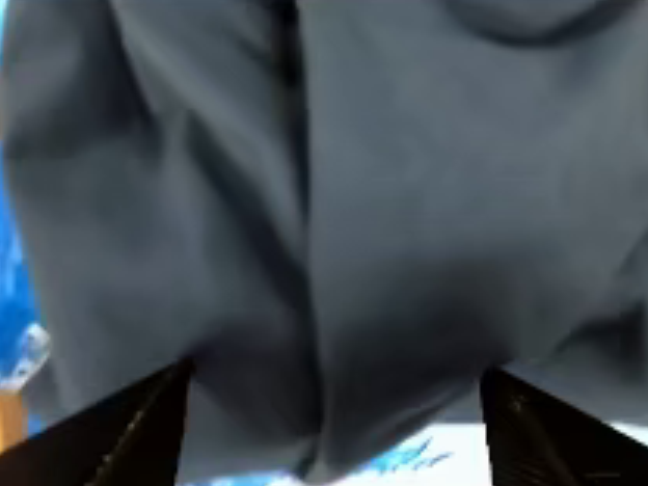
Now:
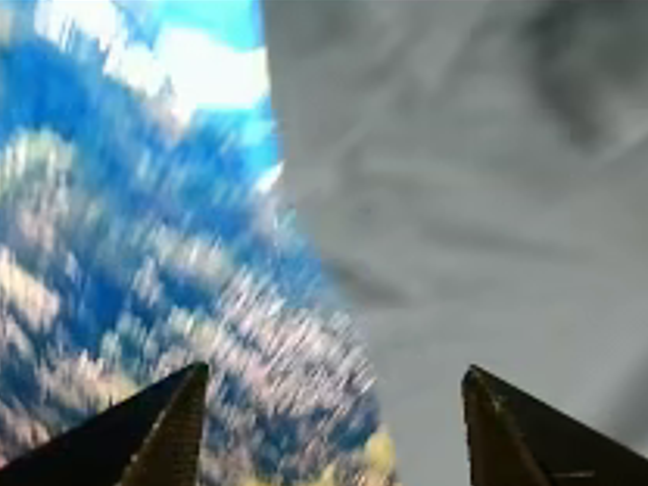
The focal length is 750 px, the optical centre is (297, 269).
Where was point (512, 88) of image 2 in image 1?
out of view
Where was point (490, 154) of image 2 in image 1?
out of view
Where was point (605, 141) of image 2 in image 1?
out of view
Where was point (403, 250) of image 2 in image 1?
out of view
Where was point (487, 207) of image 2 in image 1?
out of view
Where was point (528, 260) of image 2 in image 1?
out of view
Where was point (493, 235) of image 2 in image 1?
out of view
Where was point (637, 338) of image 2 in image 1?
out of view
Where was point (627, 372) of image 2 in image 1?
out of view
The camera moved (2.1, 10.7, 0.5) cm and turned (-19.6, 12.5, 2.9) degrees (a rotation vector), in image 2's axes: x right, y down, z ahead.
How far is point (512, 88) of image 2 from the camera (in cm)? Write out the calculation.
Match in image 1: out of view, so can't triangulate
Depth ≈ 27.4 cm
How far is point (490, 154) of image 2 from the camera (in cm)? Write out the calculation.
Match in image 1: out of view, so can't triangulate
Depth ≈ 28.5 cm
